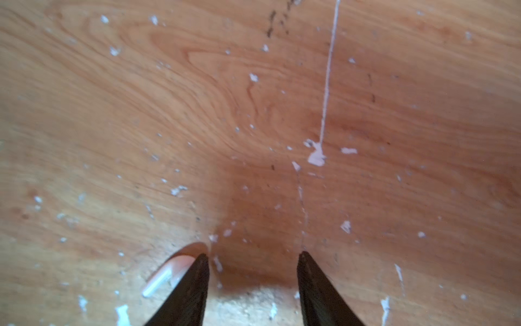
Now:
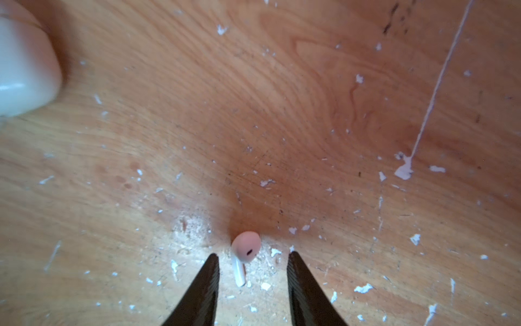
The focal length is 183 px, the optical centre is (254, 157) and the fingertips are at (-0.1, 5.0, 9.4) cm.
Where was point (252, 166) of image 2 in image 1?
[160, 175]
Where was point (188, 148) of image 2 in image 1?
[90, 166]
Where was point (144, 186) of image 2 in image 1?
[44, 214]
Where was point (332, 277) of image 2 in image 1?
[266, 285]
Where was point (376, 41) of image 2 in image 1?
[262, 43]
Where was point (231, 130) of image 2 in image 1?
[134, 141]
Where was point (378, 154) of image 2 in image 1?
[287, 144]
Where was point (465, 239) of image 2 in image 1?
[397, 218]
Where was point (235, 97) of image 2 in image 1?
[135, 109]
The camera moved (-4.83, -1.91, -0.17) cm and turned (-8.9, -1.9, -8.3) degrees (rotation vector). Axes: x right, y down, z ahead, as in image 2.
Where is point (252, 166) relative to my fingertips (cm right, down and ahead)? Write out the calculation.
Same point in image 1: (160, 175)
Lens distortion: small
Corrected for the turn = (160, 175) rotated by (8.9, 1.9, 8.3) degrees = (168, 133)
Parallax in x = 168 - 252 = -84 px
Pixels from centre = 168 - 254 = -86 px
Depth = (focal length * move right - pixels from centre * move ahead) / parallax = (183 * (-4.83) - (-86) * (-0.17)) / (-84) = (-883.89 - 14.62) / (-84) = -898.51 / (-84) = 10.7 cm
Right of the camera = (x - centre x) * depth / focal length = (252 - 254) * 10.7 / 183 = -0.1 cm
Down from the camera = (y - centre y) * depth / focal length = (166 - 157) * 10.7 / 183 = 0.5 cm
Offset = (right, down, depth) - fingertips = (-0.1, 0.5, 10.7) - (-0.1, 5.0, 9.4) = (0.0, -4.5, 1.3) cm
Between the fingers? no
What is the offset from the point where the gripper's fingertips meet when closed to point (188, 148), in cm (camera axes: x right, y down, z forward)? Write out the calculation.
Same point in image 1: (90, 166)
Lens distortion: small
Corrected for the turn = (90, 166) rotated by (8.9, 1.9, 8.3) degrees = (101, 115)
Parallax in x = 101 - 188 = -87 px
Pixels from centre = 101 - 254 = -153 px
Depth = (focal length * move right - pixels from centre * move ahead) / parallax = (183 * (-4.83) - (-153) * (-0.17)) / (-87) = (-883.89 - 26.01) / (-87) = -909.9 / (-87) = 10.5 cm
Right of the camera = (x - centre x) * depth / focal length = (188 - 254) * 10.5 / 183 = -3.8 cm
Down from the camera = (y - centre y) * depth / focal length = (148 - 157) * 10.5 / 183 = -0.5 cm
Offset = (right, down, depth) - fingertips = (-3.8, -0.5, 10.5) - (-0.1, 5.0, 9.4) = (-3.7, -5.5, 1.1) cm
Between the fingers? no
